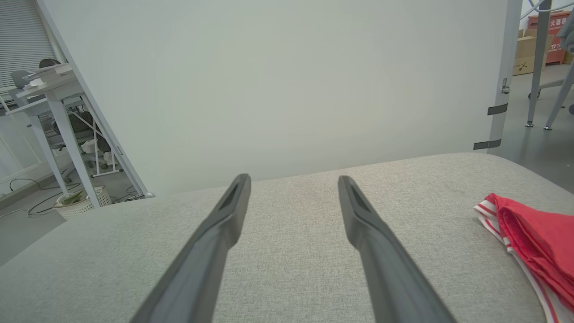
Operator: Pixel <105, 118> is further than pixel <230, 29> by how much, in millimeters? Reply in plain English.
Robot: Pixel <105, 118> sits 207 millimetres further back.
Operator: Identify whichever of pixel <372, 58> and pixel <226, 176> lies farther from the camera. Reply in plain English.
Robot: The farther one is pixel <226, 176>.
Operator: How much distance separates the camera from pixel <241, 43>, in millimeters? Reply in plain English.
Robot: Estimated at 565 millimetres.
Operator: Estimate depth: pixel <42, 173>. (in millimeters) Reply in plain English.
Robot: 2274 millimetres from the camera.
Operator: In this picture, how far from the camera is pixel <493, 40>, in millimeters? Reply in plain English.
Robot: Depth: 463 millimetres.
Operator: Next, the distance between pixel <42, 173> and pixel <105, 118>. (in millimeters) Reply in plain English.
Robot: Just about 2550 millimetres.
